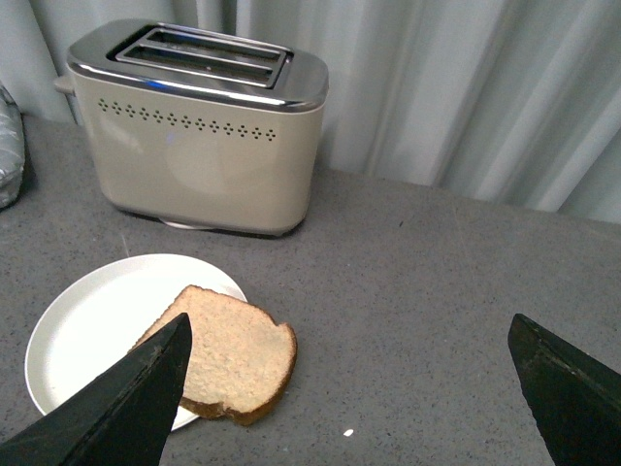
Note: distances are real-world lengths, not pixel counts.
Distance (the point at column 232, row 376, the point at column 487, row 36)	48.2 centimeters
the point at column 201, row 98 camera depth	34.7 centimeters
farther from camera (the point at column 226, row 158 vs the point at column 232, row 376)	the point at column 226, row 158
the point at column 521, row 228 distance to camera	58.0 centimeters
